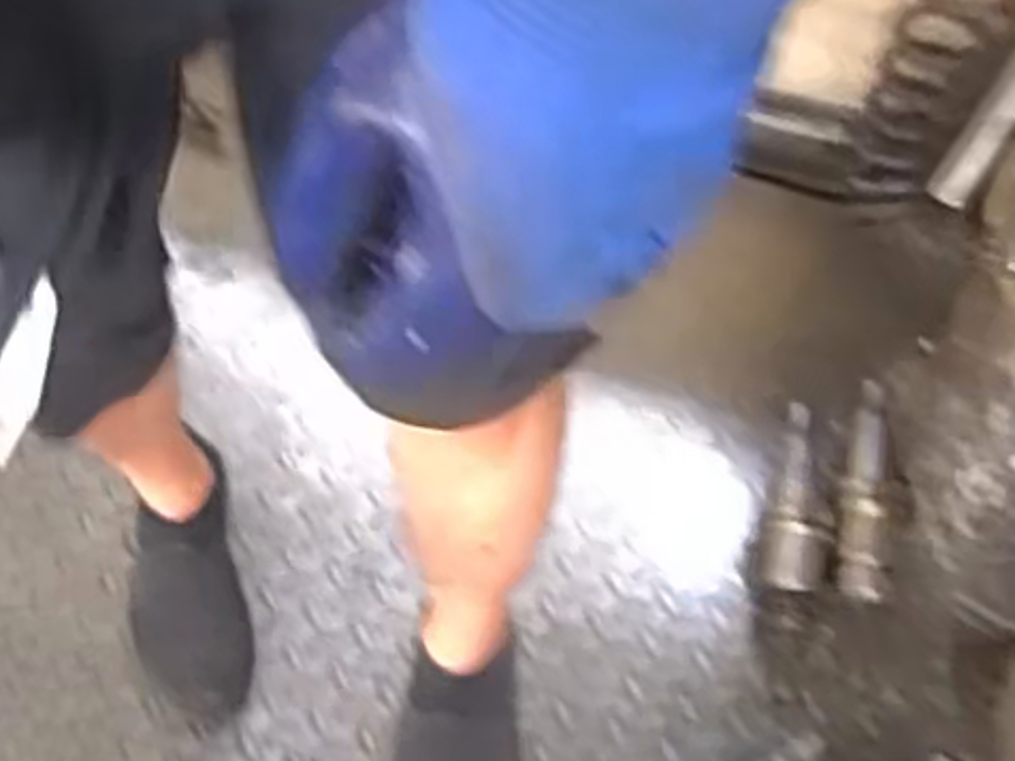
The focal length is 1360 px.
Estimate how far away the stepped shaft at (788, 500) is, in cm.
111.9
